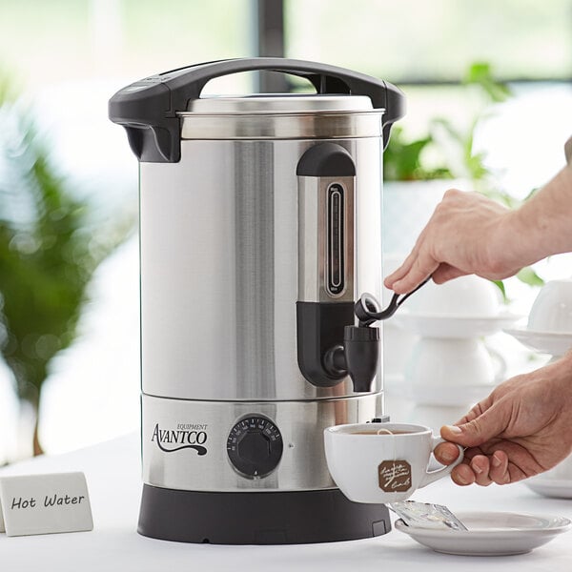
### what depth is the black faucet lever at
Tell me briefly.
Close to 1.68m.

### In actual size, not how it looks in the picture, is the black lid or the white saucer at pixel (x=490, y=533) bigger? Answer in a sentence.
It's the black lid.

### Estimate the true distance between the black lid at pixel (x=189, y=81) and the small paper packet at pixel (x=426, y=515). Tell me briefly.
Roughly 0.44m in a straight line.

### The small paper packet at pixel (x=426, y=515) — real length? Answer in a sentence.
It comes to about 0.07m.

### Tell me the distance between the camera and the white teacup at pixel (x=382, y=459). Tell me briefly.
Close to 1.60m.

### The white teacup at pixel (x=382, y=459) or the black faucet lever: which one's larger? Answer in a sentence.
I'd go with the white teacup.

